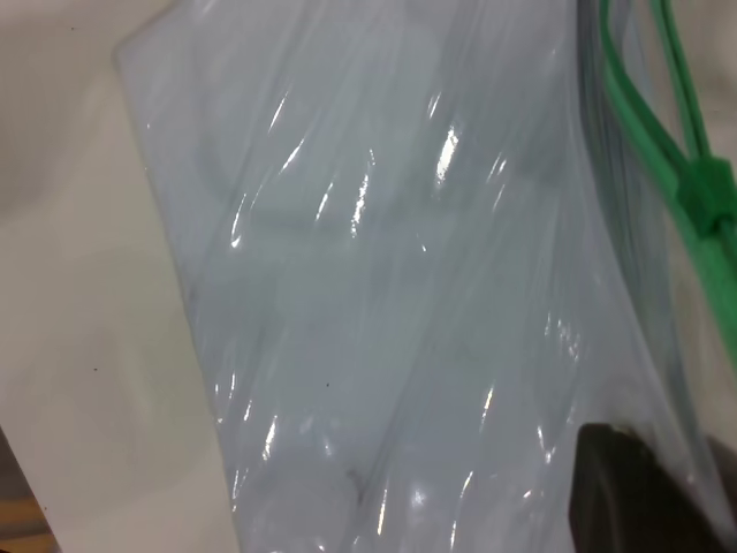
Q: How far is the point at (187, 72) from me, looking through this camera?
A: 33.5 centimeters
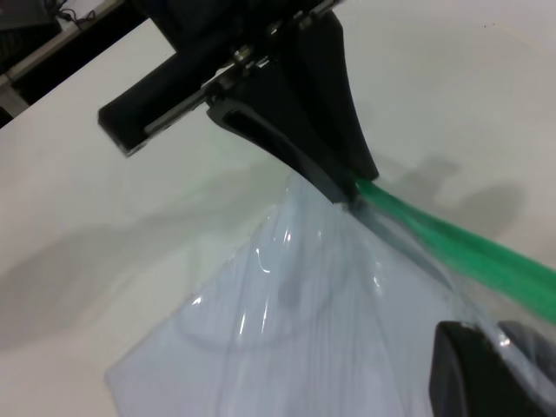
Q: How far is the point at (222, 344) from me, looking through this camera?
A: 35.2 centimeters
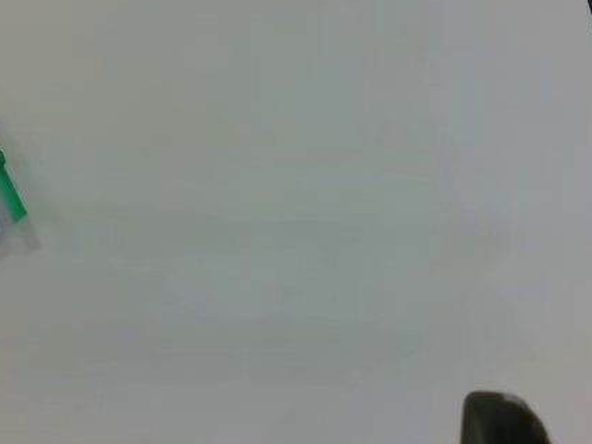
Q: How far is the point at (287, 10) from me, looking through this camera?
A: 65.3 centimeters
